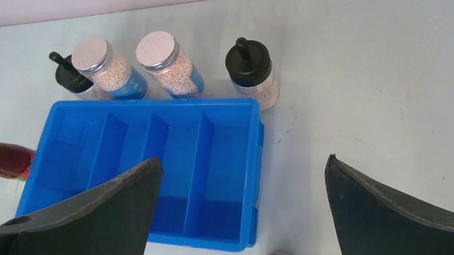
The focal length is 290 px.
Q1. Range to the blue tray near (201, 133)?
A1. 436 millimetres

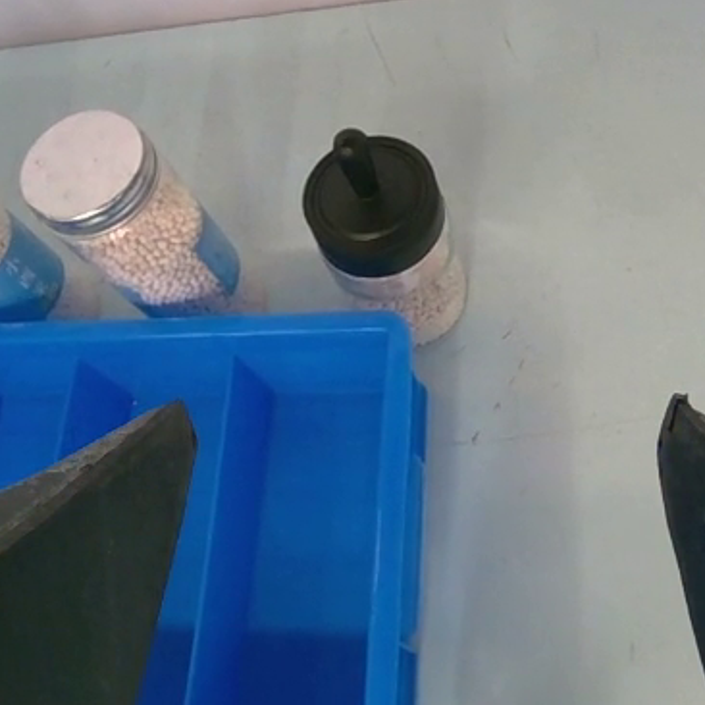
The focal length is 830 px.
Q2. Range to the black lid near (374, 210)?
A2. 363 millimetres

